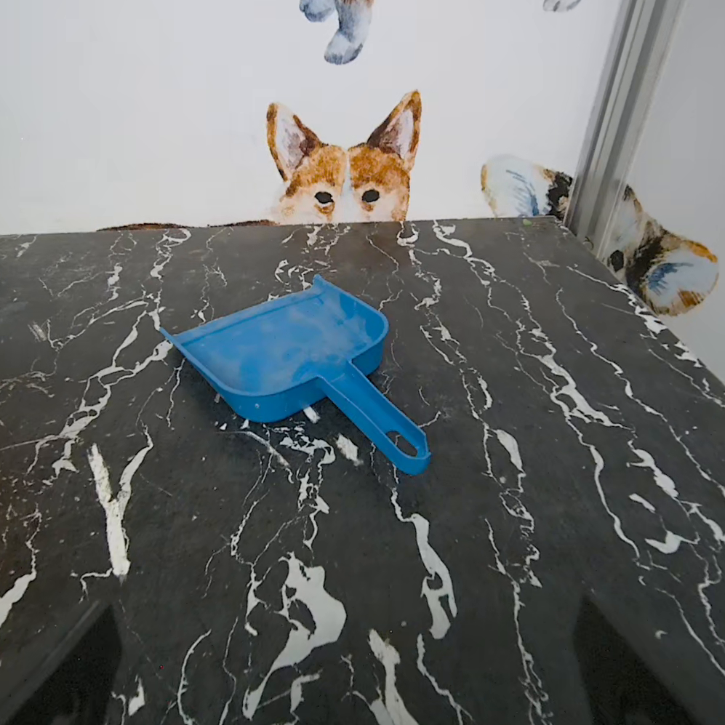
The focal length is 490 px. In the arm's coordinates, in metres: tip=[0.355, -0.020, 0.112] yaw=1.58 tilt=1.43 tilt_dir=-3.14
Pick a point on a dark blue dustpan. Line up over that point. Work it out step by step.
Dark blue dustpan: at (289, 352)
Where the gripper would land: below the picture
Error right in the picture ≈ -0.040 m
Error up in the picture ≈ 0.212 m
Picture right, in the arm's axes = (cos(yaw), sin(yaw)) = (cos(1.58), sin(1.58)) = (-0.009, 1.000)
Picture up, in the arm's axes = (-sin(yaw), cos(yaw)) = (-1.000, -0.009)
Move = error right × picture right + error up × picture up = -0.040 × (-0.009, 1.000) + 0.212 × (-1.000, -0.009) = (-0.212, -0.042) m
New position = tip + move = (0.355, -0.020) + (-0.212, -0.042) = (0.143, -0.062) m
Length of the move = √((-0.212)² + (-0.042)²) = 0.216 m
Lined up before moving (within 0.02 m)? 0.216 ≥ 0.02, so no
